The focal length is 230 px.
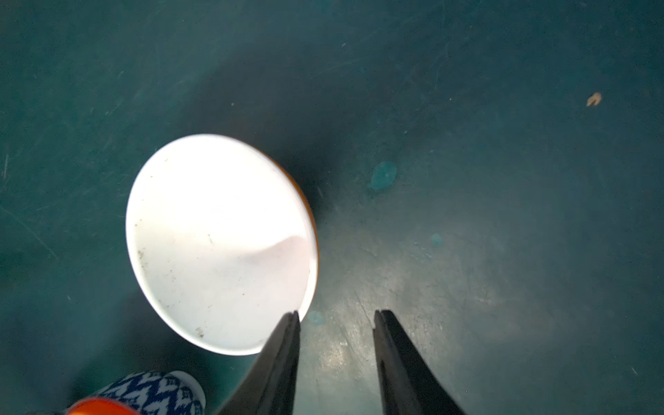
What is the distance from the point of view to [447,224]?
0.513ft

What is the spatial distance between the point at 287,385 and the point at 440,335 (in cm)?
13.1

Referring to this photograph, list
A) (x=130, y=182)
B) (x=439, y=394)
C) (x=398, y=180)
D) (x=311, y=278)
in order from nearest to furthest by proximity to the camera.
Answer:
(x=439, y=394) → (x=311, y=278) → (x=398, y=180) → (x=130, y=182)

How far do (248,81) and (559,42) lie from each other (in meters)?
0.19

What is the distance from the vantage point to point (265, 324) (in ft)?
0.44

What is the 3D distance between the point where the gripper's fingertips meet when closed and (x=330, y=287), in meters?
0.09

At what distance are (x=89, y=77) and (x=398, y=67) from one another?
252 millimetres

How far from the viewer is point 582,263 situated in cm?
14.4

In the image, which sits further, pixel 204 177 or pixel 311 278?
pixel 204 177

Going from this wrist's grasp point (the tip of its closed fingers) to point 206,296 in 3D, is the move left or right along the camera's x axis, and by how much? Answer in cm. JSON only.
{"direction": "left", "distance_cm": 8.4}

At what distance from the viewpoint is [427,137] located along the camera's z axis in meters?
0.15

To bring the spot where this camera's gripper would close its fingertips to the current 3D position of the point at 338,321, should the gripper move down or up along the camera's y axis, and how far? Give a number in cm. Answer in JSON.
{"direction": "down", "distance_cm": 3.8}

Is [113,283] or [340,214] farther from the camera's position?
[113,283]

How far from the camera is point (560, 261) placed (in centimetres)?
14.7

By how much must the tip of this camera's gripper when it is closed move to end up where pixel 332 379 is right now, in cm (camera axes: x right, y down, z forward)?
(-0.4, 8.7, 9.7)

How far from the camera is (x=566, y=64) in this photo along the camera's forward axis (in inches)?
5.16

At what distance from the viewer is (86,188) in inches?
8.41

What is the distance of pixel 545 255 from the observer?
0.15 m

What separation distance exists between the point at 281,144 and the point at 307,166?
2.5 cm

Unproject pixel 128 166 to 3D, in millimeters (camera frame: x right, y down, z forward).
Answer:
(-175, -27, 201)

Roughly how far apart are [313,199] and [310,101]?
64 mm

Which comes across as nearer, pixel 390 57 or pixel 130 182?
pixel 390 57

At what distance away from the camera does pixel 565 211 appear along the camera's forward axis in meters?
0.14

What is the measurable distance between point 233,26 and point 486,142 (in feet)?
0.61

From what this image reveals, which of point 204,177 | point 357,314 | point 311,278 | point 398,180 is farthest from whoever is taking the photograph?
point 357,314

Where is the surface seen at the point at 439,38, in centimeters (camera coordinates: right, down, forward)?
(6.6, -9.1, 14.1)

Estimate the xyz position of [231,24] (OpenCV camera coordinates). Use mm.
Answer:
(-71, -116, 165)
